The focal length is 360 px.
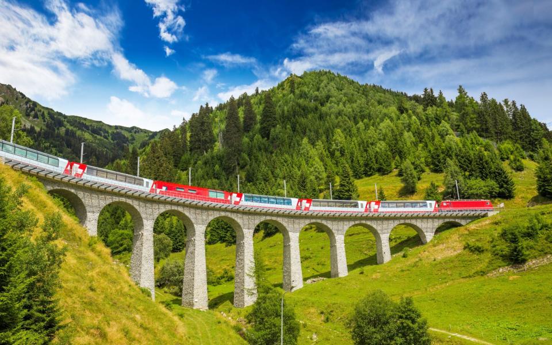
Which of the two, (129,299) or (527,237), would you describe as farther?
(527,237)

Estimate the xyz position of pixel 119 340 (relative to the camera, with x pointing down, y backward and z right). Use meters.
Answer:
(10.12, -21.78, -9.43)

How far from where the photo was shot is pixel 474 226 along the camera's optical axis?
63594 millimetres

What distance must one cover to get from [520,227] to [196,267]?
4698 cm

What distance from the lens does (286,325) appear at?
3653 centimetres

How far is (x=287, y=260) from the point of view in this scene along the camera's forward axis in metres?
56.9

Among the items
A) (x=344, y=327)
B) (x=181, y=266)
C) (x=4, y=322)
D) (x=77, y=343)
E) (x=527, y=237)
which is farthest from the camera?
(x=181, y=266)

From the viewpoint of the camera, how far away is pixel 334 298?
4928cm

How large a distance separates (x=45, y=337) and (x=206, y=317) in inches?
1096

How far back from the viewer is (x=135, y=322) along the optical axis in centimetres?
2528

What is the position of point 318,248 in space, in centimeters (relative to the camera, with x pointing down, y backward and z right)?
(1652, -7906, 924)

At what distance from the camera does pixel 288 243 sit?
5756 centimetres

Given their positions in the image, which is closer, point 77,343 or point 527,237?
point 77,343

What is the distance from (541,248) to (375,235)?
80.2 ft

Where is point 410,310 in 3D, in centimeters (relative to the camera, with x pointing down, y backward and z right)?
(1233, -3241, 1203)

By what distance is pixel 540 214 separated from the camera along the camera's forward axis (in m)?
58.3

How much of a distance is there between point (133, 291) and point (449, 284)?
4059 cm

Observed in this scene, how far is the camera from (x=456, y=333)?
113 ft

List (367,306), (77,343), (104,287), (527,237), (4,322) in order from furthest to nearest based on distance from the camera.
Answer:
(527,237) > (367,306) > (104,287) > (77,343) > (4,322)

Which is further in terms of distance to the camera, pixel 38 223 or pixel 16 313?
pixel 38 223

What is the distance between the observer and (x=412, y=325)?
31.4 metres

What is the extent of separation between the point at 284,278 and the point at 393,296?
1706cm

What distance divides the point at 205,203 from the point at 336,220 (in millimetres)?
24176
